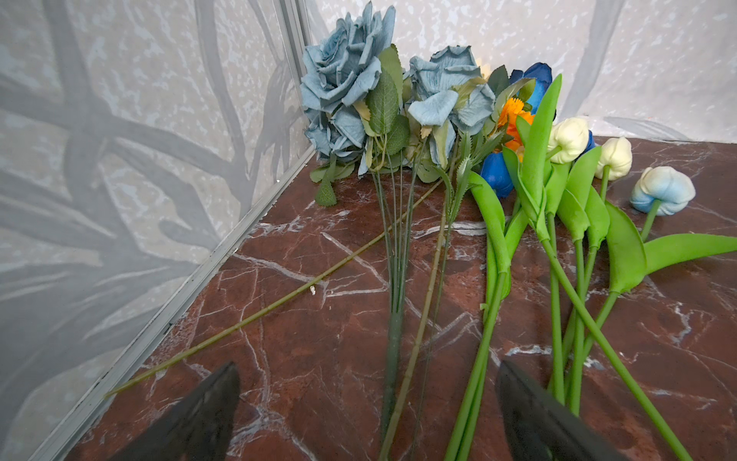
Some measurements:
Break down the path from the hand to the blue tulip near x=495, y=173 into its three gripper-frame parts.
5 inches to the right, 1 inch up and 7 inches forward in the hand's frame.
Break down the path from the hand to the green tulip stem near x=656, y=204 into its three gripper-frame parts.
10 inches to the right, 0 inches up and 6 inches forward in the hand's frame.
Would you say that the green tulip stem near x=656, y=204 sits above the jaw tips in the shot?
Yes.
